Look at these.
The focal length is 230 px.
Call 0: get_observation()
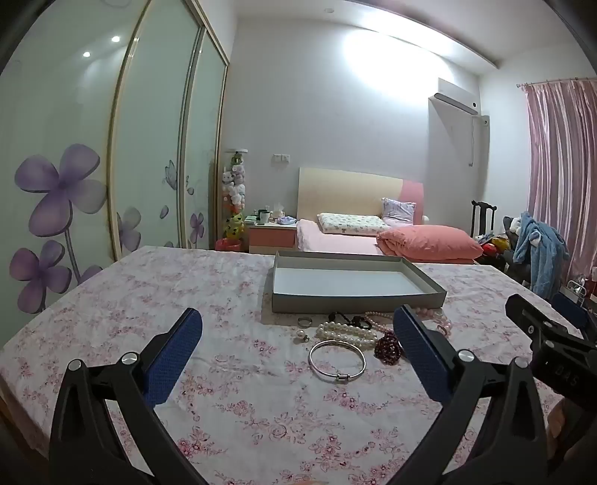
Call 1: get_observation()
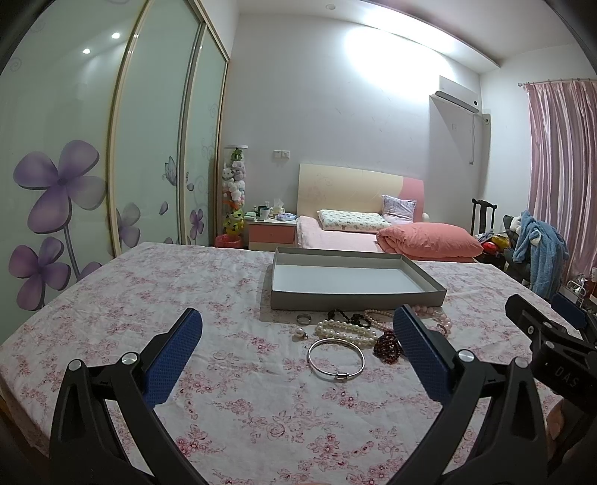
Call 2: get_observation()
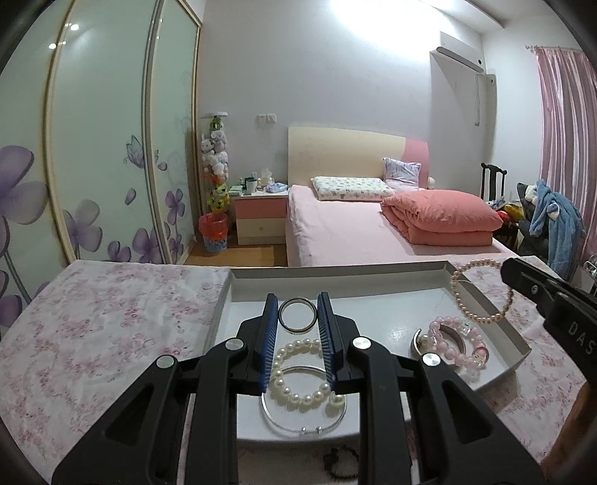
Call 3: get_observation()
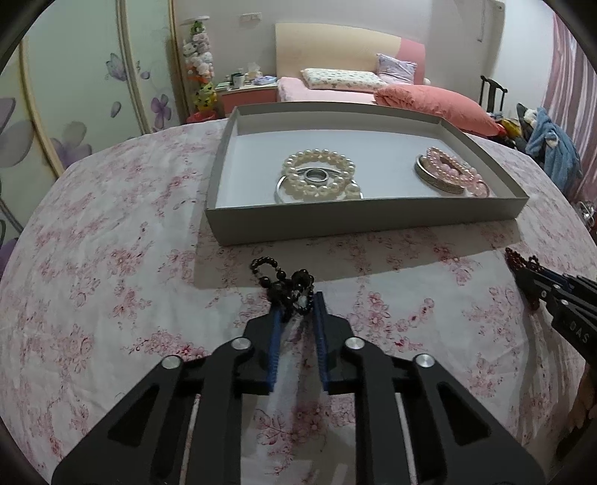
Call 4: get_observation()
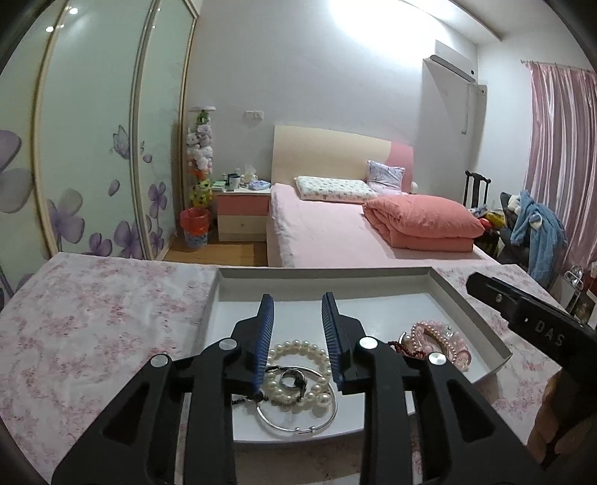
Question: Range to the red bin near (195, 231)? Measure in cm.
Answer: It's about 178.5 centimetres away.

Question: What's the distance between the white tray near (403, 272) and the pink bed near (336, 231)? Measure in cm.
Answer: The distance is about 98.1 centimetres.

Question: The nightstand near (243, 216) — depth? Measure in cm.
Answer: It's about 191.2 centimetres away.

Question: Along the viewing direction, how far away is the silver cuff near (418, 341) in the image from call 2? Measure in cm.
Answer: I'd say 20.4 centimetres.

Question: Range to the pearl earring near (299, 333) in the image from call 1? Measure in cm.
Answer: It's 29.5 centimetres away.

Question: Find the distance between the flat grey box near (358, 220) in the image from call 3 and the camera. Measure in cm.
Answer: That's 15.0 centimetres.

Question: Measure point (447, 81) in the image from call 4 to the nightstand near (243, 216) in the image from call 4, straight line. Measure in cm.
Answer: That's roughly 293.6 centimetres.

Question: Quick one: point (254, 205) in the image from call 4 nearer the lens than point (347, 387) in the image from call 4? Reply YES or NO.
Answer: NO.

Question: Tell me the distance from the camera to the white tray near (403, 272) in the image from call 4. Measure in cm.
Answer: 32.7 centimetres from the camera.

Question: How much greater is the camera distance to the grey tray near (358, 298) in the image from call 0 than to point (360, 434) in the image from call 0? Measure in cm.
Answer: 19.7 centimetres behind.

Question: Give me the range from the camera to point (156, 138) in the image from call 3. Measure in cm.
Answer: I'd say 29.1 centimetres.

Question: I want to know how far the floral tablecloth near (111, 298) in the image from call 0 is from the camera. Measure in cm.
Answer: Estimated at 30.8 centimetres.

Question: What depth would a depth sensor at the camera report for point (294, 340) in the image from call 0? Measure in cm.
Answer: 29.3 centimetres.

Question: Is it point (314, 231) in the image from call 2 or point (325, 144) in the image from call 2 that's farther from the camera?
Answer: Looks like point (325, 144) in the image from call 2.

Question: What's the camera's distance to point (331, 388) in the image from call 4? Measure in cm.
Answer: It's about 17.4 centimetres away.

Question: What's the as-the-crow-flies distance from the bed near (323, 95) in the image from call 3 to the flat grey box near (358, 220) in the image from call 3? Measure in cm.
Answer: Around 155.3 centimetres.

